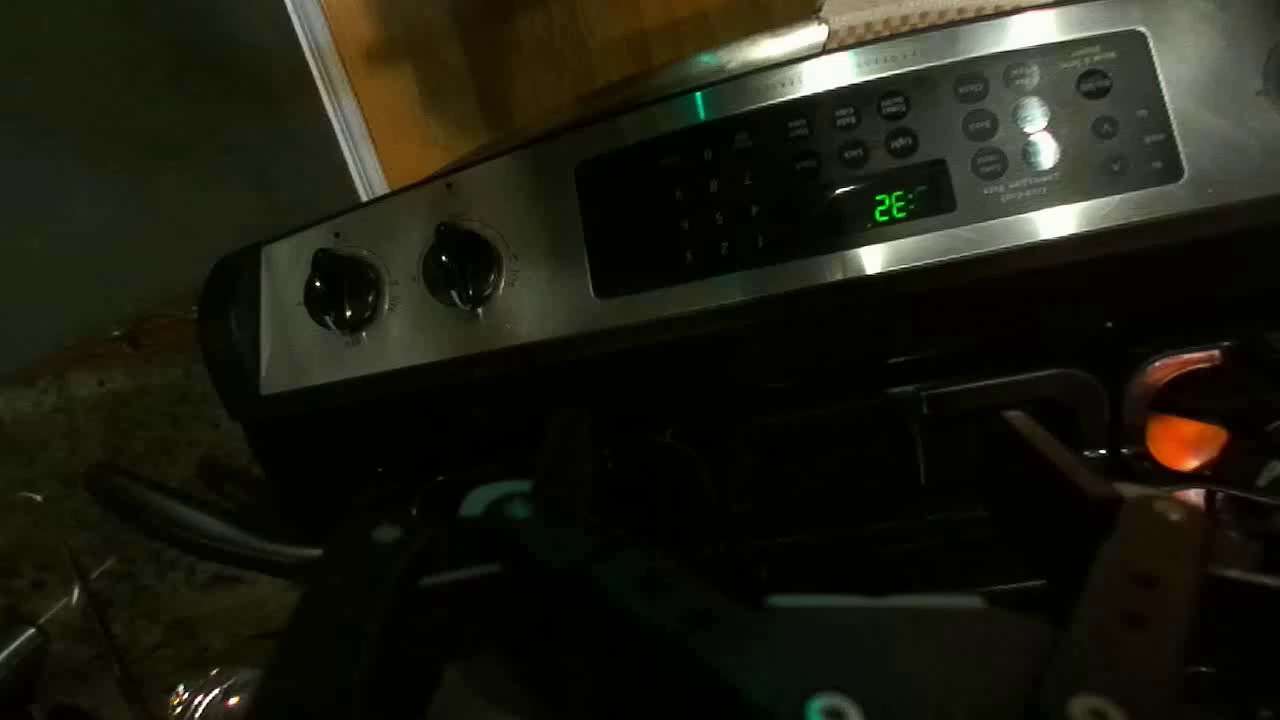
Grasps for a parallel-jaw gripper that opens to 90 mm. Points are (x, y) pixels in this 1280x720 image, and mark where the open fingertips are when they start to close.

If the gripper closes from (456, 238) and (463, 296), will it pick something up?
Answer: No

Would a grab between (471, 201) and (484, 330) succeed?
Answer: No

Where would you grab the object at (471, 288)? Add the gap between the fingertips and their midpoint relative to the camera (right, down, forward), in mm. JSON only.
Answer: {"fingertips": [[434, 198], [475, 336]], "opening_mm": 82, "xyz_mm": [-109, -54, 424]}

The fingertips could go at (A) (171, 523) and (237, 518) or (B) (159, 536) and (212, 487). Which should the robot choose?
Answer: B

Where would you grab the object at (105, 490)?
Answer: [[164, 554], [224, 477]]

